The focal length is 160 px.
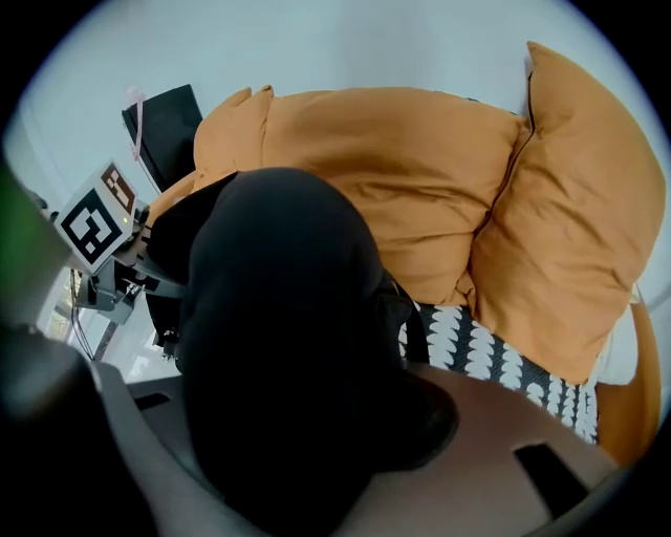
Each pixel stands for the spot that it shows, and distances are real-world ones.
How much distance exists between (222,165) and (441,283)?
0.676 meters

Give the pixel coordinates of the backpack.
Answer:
(284, 335)

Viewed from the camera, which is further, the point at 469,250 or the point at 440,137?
the point at 469,250

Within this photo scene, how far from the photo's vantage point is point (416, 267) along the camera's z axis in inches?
7.55

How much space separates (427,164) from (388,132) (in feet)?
0.217

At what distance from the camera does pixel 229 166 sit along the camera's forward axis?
40.3 centimetres

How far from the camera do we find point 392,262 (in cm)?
19.9

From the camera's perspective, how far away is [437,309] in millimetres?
196

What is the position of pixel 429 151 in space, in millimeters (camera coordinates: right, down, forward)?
(117, -150, 154)

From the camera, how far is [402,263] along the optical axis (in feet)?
0.642

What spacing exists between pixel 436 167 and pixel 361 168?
10.2cm

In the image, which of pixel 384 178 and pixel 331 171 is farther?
pixel 331 171

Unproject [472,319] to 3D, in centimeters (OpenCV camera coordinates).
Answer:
(19.4, 6.9, 18.0)

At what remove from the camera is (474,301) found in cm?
18.2

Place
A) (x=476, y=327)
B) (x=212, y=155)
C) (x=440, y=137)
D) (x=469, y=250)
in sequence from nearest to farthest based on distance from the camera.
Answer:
1. (x=440, y=137)
2. (x=476, y=327)
3. (x=469, y=250)
4. (x=212, y=155)

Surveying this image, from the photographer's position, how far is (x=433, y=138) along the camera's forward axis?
0.478 ft

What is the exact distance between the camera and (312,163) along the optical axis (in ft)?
0.759
